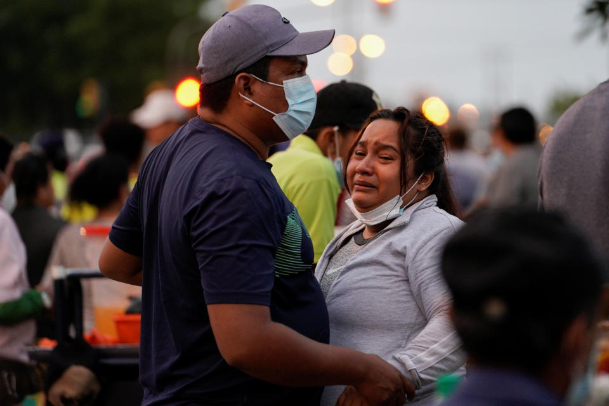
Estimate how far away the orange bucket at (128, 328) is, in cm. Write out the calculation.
Endpoints: (127, 313), (127, 344)
Physical size: about 15.9 cm
Size in the image = 344 - 313 = 31 px
Focal length: about 1700 px
Depth = focal length * physical size / size in the image = 1700 * 15.9 / 31 = 871.9 cm
